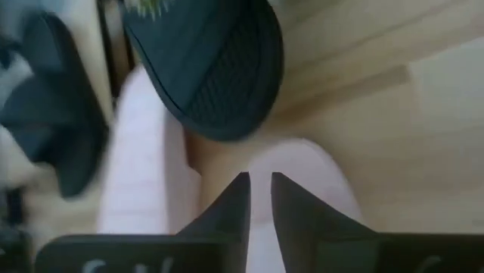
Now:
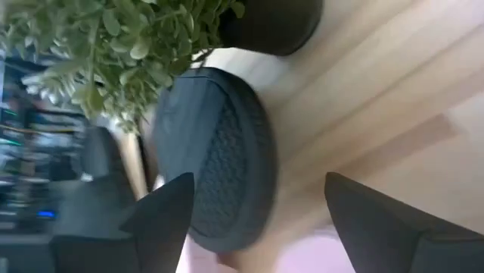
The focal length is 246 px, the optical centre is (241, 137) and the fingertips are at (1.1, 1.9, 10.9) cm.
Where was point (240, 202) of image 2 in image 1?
[240, 110]
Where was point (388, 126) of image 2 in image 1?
[364, 67]
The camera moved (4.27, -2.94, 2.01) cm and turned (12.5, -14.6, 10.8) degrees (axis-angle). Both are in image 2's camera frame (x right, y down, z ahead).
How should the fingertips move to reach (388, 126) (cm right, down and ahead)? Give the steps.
Match in image 1: (364, 67)
Lens distortion: small
Corrected for the turn = (364, 67) rotated by (-12.5, 14.6, -10.8) degrees = (433, 85)
Shift in x = 433 - 388 = 45 px
Pixels from centre = 433 - 241 = 192 px
Depth = (focal length * move right - pixels from centre * move ahead) / shift = (246 * 4.27 - 192 * 2.01) / 45 = (1050.42 - 385.92) / 45 = 664.5 / 45 = 14.8 cm
Right of the camera = (x - centre x) * depth / focal length = (388 - 241) * 14.8 / 246 = 8.8 cm
Down from the camera = (y - centre y) * depth / focal length = (126 - 137) * 14.8 / 246 = -0.7 cm
From the fingertips = (right, down, depth) - fingertips = (8.8, -0.7, 14.8) - (1.1, 1.9, 10.9) = (7.7, -2.6, 3.9) cm
Is that point where the fingertips would close? no
